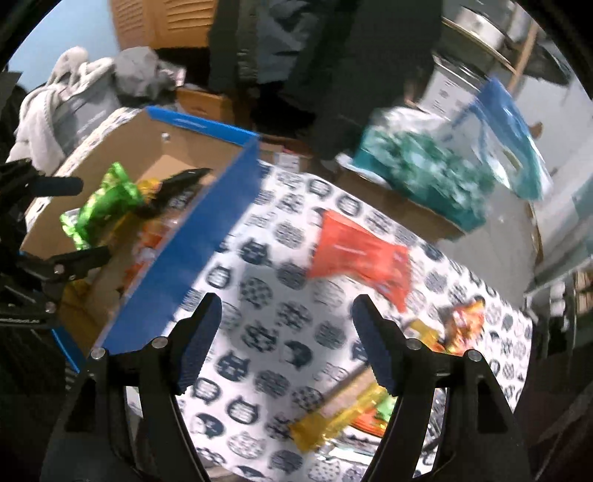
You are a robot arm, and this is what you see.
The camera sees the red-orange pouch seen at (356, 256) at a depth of 25.2 cm.
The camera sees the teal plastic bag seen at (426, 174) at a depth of 33.9 cm.
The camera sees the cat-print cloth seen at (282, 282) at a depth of 27.6 cm.
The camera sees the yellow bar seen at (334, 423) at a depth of 17.9 cm.
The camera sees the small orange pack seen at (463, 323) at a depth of 22.7 cm.
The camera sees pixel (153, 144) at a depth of 33.1 cm.
